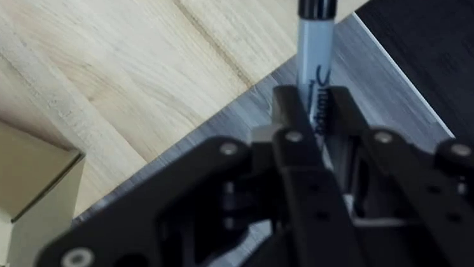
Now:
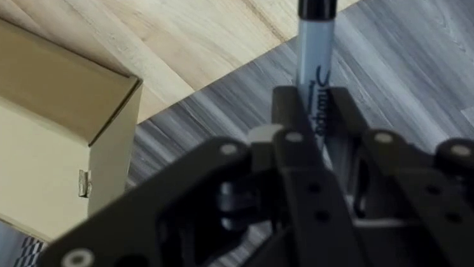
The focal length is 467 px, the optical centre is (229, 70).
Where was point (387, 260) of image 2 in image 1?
on the gripper
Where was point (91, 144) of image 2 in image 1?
[15, 220]
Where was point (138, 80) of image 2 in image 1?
[79, 154]
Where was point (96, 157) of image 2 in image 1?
[18, 243]
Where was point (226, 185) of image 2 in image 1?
on the gripper
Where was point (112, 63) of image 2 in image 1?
[51, 134]
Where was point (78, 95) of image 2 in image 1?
[5, 164]
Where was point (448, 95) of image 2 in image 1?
hidden
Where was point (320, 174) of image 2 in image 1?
on the gripper
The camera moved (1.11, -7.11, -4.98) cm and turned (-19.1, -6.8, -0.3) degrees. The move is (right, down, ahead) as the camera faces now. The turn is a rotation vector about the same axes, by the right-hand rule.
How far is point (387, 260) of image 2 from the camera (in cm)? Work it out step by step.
Same point in image 1: it moves with the camera, so can't triangulate
Depth ≈ 8.6 cm
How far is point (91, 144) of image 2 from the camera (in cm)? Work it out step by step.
Same point in image 1: (15, 220)
Lens distortion: small
With the camera's turn undone = (15, 220) rotated by (19.1, 6.8, 0.3) degrees = (87, 56)
Parallax in y = 56 − 144 = -88 px
Pixels from centre = 56 − 70 = -14 px
Depth = (focal length × move down − pixels from centre × move ahead) ÷ parallax = (467 × (-7.11) − (-14) × (-4.98)) ÷ (-88) = (-3320.37 − 69.72) ÷ (-88) = -3390.09 ÷ (-88) = 38.5 cm
